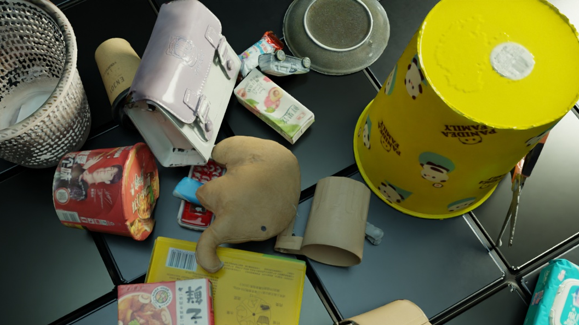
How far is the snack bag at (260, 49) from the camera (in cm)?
82.2
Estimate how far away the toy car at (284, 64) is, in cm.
78.9
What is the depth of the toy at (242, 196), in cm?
68.5
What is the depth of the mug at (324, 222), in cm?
71.1
